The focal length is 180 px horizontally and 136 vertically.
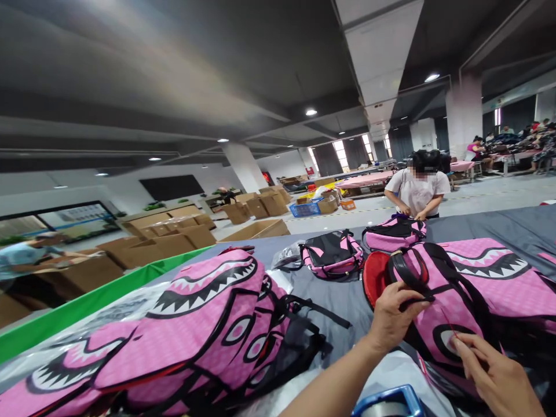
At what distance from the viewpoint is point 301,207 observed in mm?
5062

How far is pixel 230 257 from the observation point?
847 mm

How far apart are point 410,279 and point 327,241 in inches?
37.82

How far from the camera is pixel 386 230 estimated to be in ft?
3.548

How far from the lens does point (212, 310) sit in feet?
2.018

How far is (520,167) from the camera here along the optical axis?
129.42 inches

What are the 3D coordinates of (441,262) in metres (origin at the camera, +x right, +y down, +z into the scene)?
(0.353, 0.163, 0.311)

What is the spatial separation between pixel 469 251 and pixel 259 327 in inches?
36.86

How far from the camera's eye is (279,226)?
9.275ft

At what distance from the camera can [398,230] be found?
1.028 m

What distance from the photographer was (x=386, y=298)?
0.934 feet

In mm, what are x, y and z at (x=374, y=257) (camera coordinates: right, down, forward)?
(271, 192, 470)

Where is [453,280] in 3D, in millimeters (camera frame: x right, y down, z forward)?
(326, 189, 259)

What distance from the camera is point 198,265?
0.909 m
